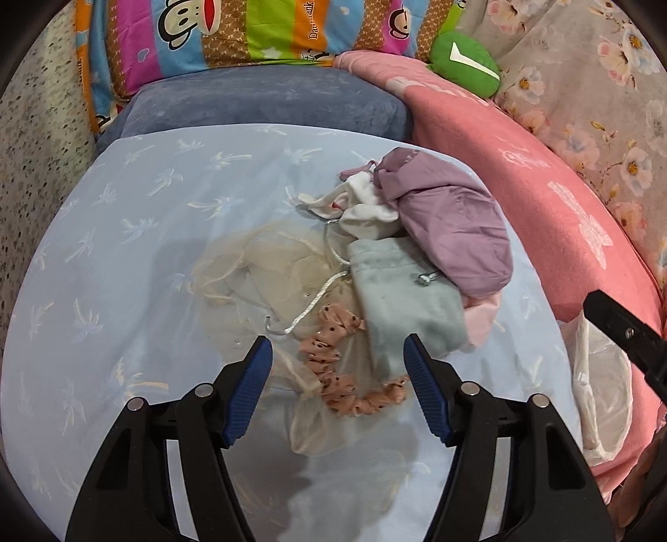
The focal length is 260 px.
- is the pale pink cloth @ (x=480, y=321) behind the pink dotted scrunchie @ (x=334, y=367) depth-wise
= yes
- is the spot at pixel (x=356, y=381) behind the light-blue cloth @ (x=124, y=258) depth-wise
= no
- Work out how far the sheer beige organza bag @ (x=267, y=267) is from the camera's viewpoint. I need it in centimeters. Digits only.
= 17.8
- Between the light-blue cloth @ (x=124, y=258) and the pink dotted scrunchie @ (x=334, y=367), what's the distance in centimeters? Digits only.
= 20.5
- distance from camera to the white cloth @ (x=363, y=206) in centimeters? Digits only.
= 17.9
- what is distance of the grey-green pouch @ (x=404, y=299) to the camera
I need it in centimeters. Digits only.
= 16.1
